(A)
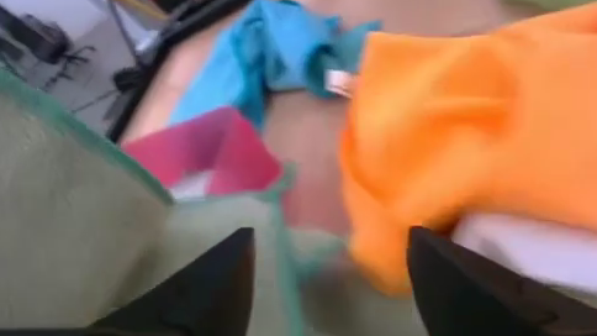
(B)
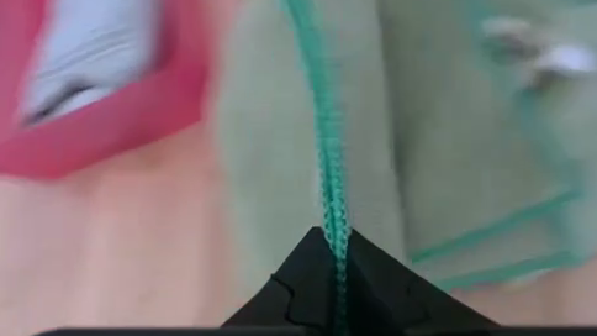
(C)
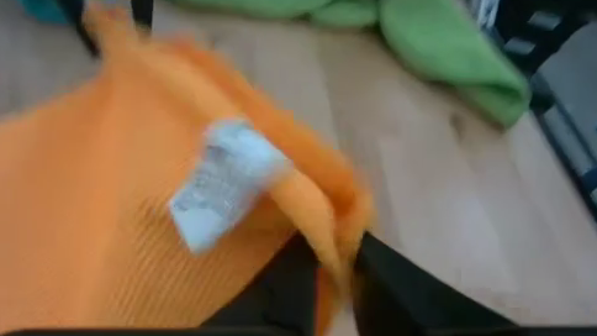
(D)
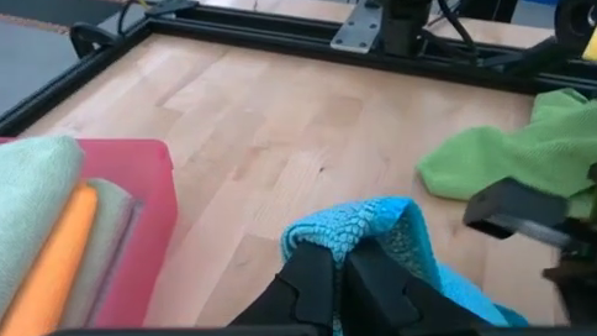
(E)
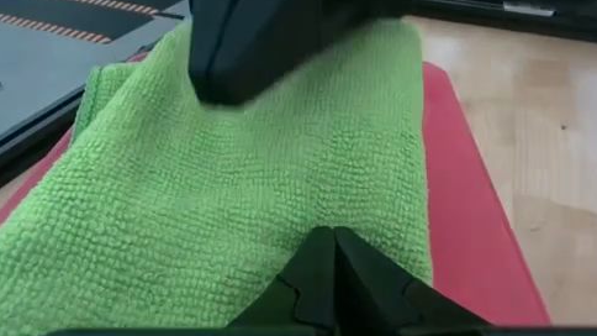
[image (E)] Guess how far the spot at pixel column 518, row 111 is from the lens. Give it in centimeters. 31.5 cm
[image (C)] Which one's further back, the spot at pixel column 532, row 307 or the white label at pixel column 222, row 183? the spot at pixel column 532, row 307
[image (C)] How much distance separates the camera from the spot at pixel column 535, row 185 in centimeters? 27.5 cm
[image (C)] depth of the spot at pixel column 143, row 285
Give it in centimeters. 12.9 cm
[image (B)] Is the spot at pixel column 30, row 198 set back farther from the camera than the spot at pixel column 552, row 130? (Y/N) Y
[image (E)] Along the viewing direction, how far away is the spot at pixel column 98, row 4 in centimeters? 305.7 cm
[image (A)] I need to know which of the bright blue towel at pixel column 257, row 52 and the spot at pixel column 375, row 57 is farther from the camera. the bright blue towel at pixel column 257, row 52
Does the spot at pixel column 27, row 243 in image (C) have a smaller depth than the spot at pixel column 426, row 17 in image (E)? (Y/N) Y
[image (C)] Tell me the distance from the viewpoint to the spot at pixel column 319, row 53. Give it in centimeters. 28.3 cm
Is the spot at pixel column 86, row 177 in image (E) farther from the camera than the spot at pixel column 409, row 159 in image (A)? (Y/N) N
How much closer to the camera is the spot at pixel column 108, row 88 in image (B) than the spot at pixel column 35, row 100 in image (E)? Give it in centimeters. 179.5 cm
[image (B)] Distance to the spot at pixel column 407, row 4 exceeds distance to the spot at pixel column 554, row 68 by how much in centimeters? 3.5 cm
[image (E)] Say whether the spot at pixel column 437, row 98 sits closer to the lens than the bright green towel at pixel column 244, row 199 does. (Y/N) N
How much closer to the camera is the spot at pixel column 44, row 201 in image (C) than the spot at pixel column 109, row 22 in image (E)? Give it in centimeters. 263.2 cm
